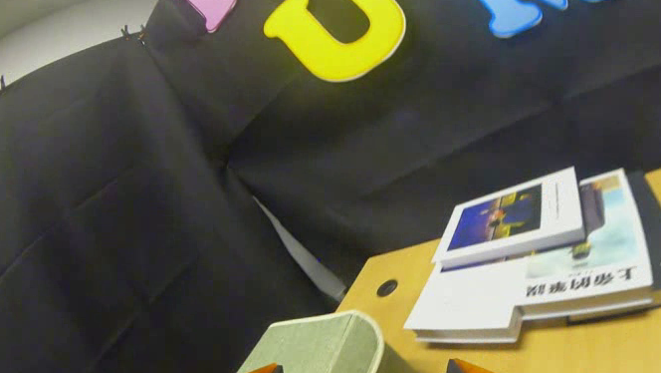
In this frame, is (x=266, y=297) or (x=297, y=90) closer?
(x=297, y=90)

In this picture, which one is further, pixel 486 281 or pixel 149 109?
pixel 149 109

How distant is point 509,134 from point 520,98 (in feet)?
0.299

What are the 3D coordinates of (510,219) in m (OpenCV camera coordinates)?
(0.270, 0.050, 0.439)

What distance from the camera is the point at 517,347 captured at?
0.320 m

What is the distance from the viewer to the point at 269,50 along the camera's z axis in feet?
2.703

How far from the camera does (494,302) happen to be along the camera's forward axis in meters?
0.343

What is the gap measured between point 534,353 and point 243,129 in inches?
39.55

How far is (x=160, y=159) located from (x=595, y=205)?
118.8cm

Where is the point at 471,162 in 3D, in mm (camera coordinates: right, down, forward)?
(301, -69, 661)

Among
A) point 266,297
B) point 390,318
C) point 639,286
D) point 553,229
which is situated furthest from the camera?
point 266,297

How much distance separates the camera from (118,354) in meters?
0.678

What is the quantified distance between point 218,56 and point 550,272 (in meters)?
1.070

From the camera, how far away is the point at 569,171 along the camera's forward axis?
43.3 cm

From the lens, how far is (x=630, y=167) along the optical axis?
441mm

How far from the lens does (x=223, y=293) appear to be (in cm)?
95.7

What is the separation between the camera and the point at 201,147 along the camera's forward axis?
112.1cm
